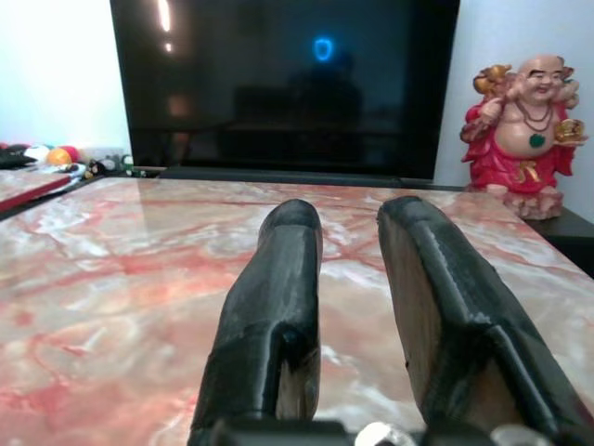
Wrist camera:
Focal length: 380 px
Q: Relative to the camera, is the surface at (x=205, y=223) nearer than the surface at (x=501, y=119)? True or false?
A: true
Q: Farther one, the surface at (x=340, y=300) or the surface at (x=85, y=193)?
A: surface at (x=85, y=193)
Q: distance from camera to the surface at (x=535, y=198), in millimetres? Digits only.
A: 1151
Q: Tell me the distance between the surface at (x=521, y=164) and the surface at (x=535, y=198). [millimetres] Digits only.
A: 114
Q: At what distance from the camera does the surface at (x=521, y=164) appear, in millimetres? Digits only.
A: 1176
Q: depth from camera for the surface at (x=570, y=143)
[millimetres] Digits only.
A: 1161
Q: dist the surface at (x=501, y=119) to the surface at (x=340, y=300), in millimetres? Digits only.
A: 1049
